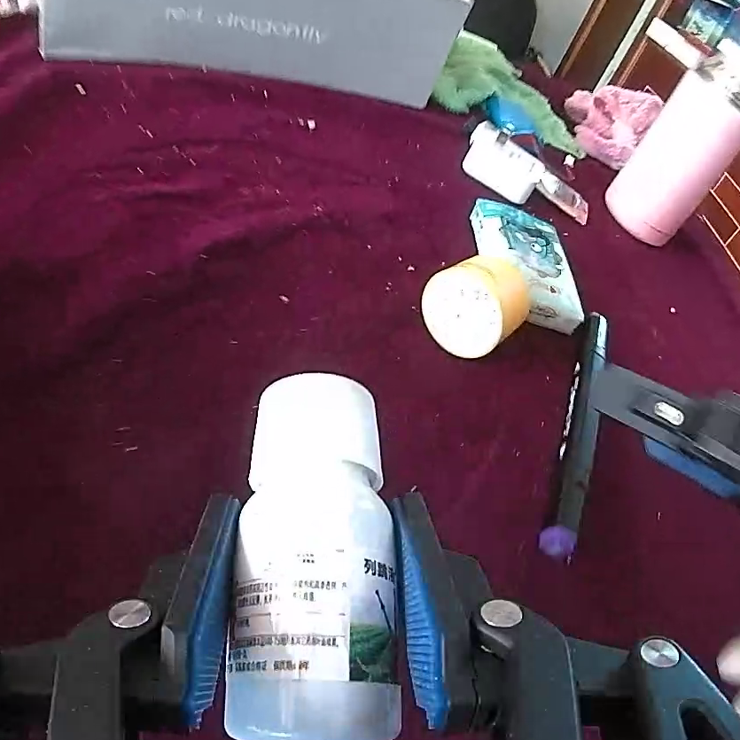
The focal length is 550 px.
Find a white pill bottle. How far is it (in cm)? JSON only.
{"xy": [315, 431], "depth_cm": 11.3}
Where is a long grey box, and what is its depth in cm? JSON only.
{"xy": [245, 5], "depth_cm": 28.6}
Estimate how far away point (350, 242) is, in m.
0.26
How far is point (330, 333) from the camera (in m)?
0.22
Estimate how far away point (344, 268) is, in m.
0.24
